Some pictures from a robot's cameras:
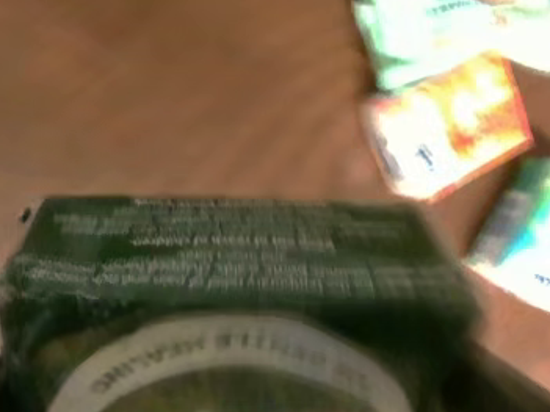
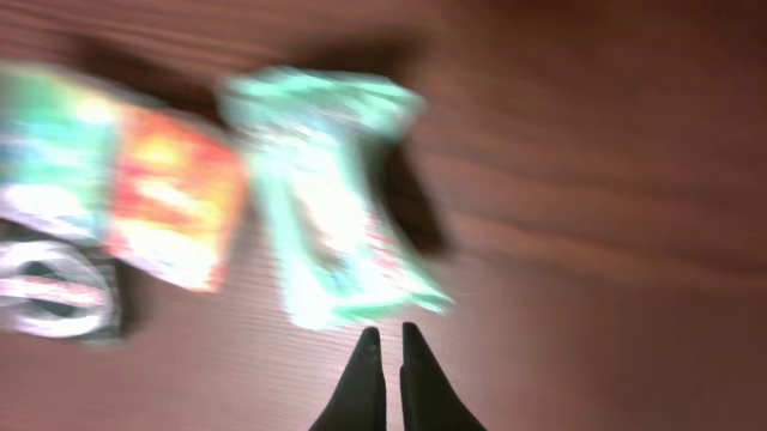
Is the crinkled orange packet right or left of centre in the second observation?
left
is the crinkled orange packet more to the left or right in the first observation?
right
